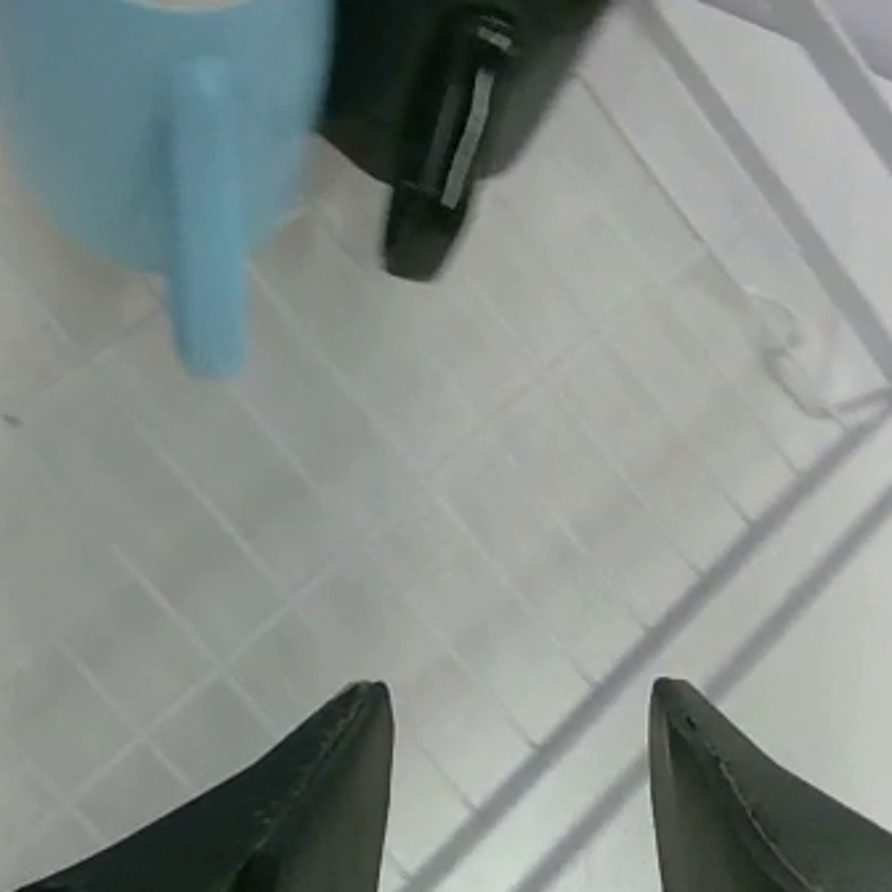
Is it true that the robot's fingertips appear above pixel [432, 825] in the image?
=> Yes
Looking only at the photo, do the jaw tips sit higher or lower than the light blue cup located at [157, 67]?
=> Lower
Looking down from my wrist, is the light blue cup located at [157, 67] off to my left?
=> Yes
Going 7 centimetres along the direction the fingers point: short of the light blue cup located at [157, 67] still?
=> Yes
